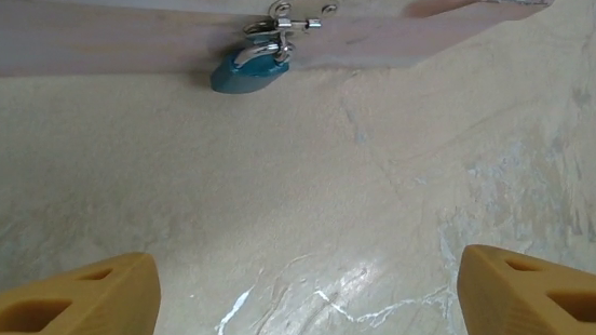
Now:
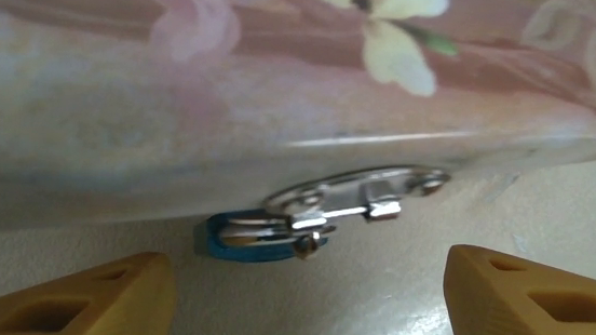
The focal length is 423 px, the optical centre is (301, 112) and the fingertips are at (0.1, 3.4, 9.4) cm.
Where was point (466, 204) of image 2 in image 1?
[313, 86]
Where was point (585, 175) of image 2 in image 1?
[409, 80]
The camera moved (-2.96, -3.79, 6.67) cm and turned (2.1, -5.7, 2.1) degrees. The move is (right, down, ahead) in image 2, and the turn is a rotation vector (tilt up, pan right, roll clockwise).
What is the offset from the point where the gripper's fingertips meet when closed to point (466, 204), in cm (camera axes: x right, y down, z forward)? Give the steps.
In image 1: (313, 86)
Lens distortion: small
Without the rotation = (313, 86) rotated by (-2.1, 5.7, -2.1) degrees = (355, 100)
Disparity in x = 355 - 466 = -111 px
Pixels from centre = 355 - 301 = 54 px
Depth = (focal length · move right - pixels from centre · move ahead) / disparity = (423 · (-2.96) - 54 · 6.67) / (-111) = (-1252.08 - 360.18) / (-111) = -1612.26 / (-111) = 14.5 cm
Right of the camera = (x - centre x) · depth / focal length = (466 - 301) · 14.5 / 423 = 5.7 cm
Down from the camera = (y - centre y) · depth / focal length = (204 - 112) · 14.5 / 423 = 3.2 cm
Offset = (right, down, depth) - fingertips = (5.7, 3.2, 14.5) - (0.1, 3.4, 9.4) = (5.6, -0.2, 5.1) cm
Between the fingers? no
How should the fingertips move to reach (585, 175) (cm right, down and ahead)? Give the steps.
In image 1: (409, 80)
Lens distortion: small
Without the rotation = (409, 80) rotated by (-2.1, 5.7, -2.1) degrees = (454, 90)
Disparity in x = 454 - 585 = -131 px
Pixels from centre = 454 - 301 = 153 px
Depth = (focal length · move right - pixels from centre · move ahead) / disparity = (423 · (-2.96) - 153 · 6.67) / (-131) = (-1252.08 - 1020.51) / (-131) = -2272.59 / (-131) = 17.3 cm
Right of the camera ≈ 11.8 cm
Down from the camera ≈ 2.6 cm
Offset = (right, down, depth) - fingertips = (11.8, 2.6, 17.3) - (0.1, 3.4, 9.4) = (11.7, -0.8, 7.9) cm
Between the fingers? no
